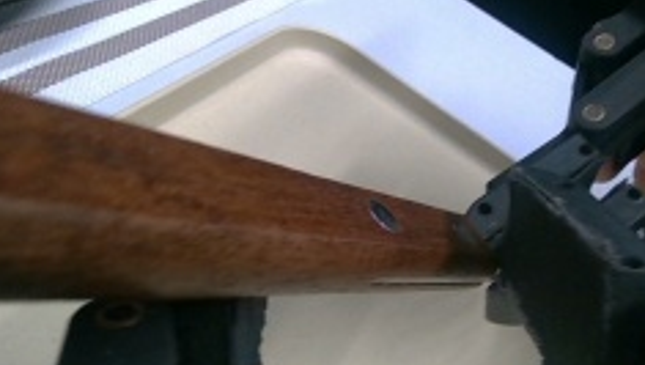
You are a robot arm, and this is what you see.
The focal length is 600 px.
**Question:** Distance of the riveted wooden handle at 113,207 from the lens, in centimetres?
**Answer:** 5.0 centimeters.

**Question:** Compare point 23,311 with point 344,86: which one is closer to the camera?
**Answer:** Point 23,311.

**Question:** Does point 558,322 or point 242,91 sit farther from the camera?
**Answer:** Point 242,91.

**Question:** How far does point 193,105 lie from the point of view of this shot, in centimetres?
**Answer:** 24.4 centimeters.

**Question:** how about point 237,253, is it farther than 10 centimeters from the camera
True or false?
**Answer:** False.

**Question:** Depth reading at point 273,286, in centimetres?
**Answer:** 6.9 centimeters.

